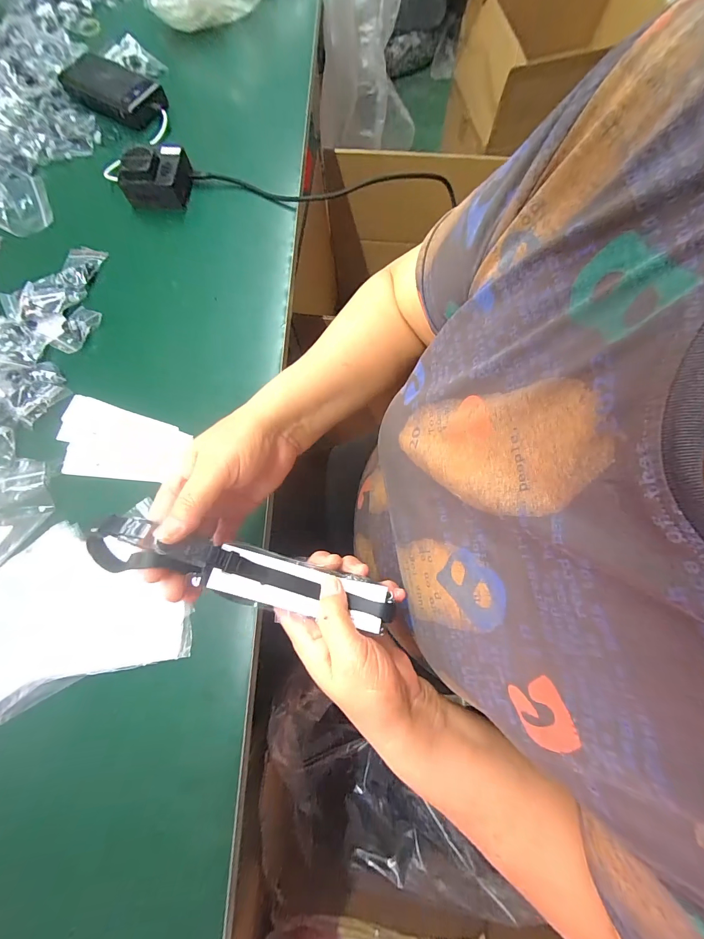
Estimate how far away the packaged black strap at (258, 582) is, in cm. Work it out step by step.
Opposite edges: (87, 536), (395, 611)
Physical size ≈ 23.1 cm
Size in the image = sqrt((395 - 87)^2 + (611 - 536)^2) = 317 px
Focal length ≈ 340 px
Distance = focal length * physical size / size in the image = 340 * 23.1 / 317 = 24.8 cm
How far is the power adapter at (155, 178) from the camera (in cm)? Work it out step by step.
Opposite edges: (117, 178), (193, 178)
Physical size ≈ 10.0 cm
Size in the image = 193 - 117 = 76 px
Distance = focal length * physical size / size in the image = 340 * 10.0 / 76 = 44.7 cm
